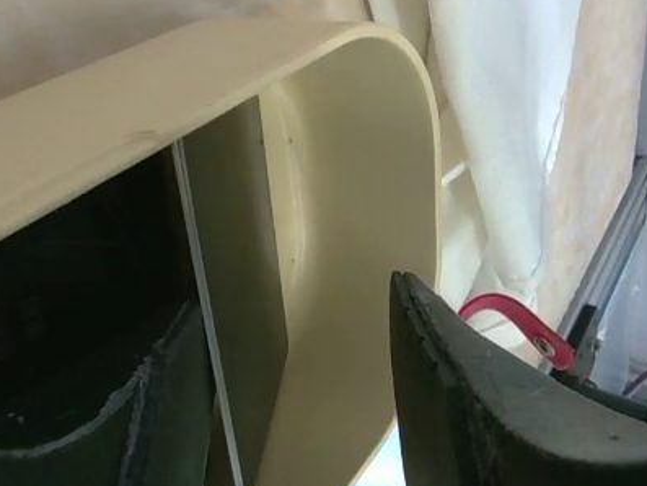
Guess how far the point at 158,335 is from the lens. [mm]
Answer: 106mm
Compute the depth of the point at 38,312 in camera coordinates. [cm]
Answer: 12cm
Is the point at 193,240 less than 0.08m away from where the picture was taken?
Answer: no
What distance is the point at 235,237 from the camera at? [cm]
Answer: 14cm
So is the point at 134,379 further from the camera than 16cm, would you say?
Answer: no
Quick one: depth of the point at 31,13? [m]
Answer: 0.11m
